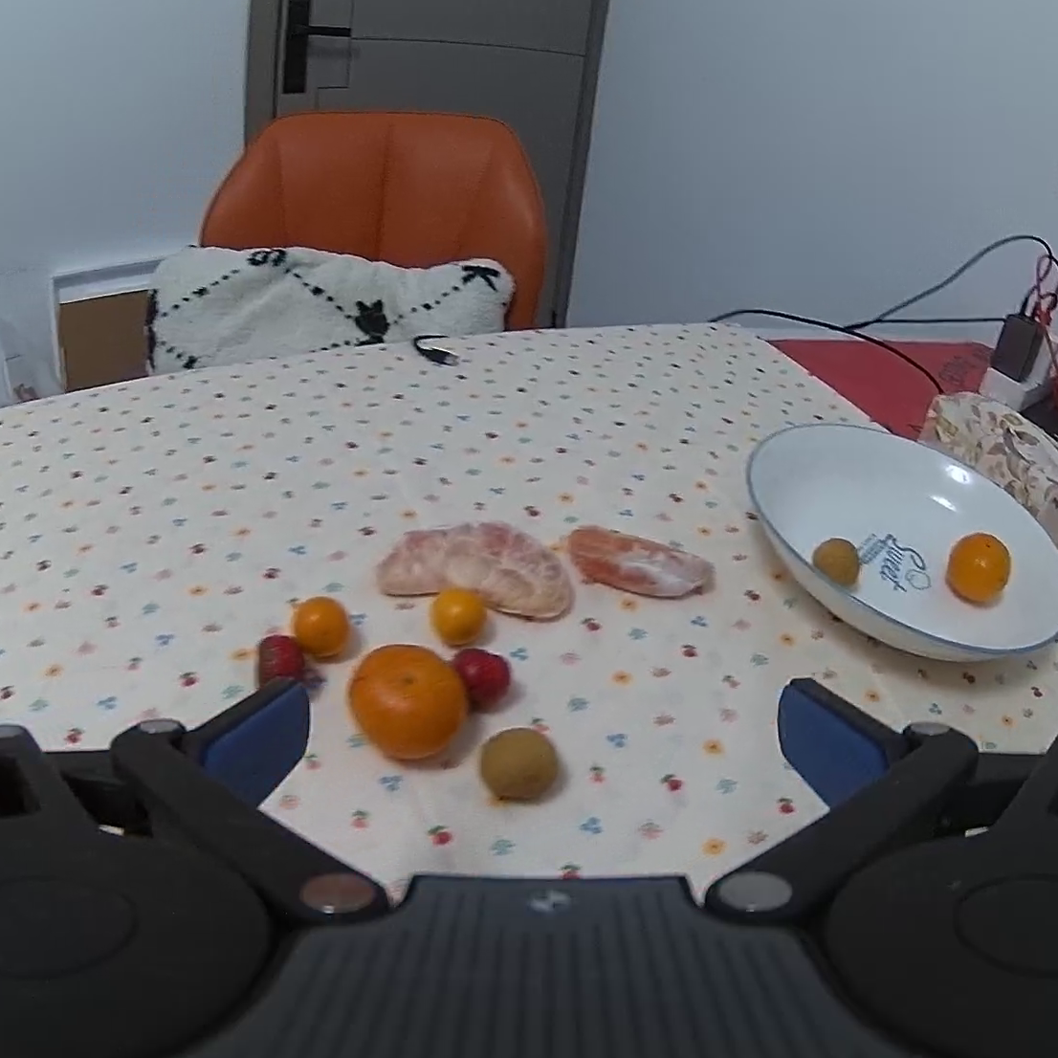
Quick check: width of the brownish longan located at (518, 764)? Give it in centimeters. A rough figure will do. Probably around 3 centimeters.
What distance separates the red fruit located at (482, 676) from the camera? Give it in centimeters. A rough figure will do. Approximately 26 centimeters.
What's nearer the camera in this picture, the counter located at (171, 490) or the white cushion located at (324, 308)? The counter, I think.
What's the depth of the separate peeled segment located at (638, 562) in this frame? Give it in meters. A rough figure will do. Around 0.33 meters.
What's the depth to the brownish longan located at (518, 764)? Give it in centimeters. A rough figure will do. Depth: 23 centimeters.
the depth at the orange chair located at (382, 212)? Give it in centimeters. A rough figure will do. Its depth is about 92 centimeters.
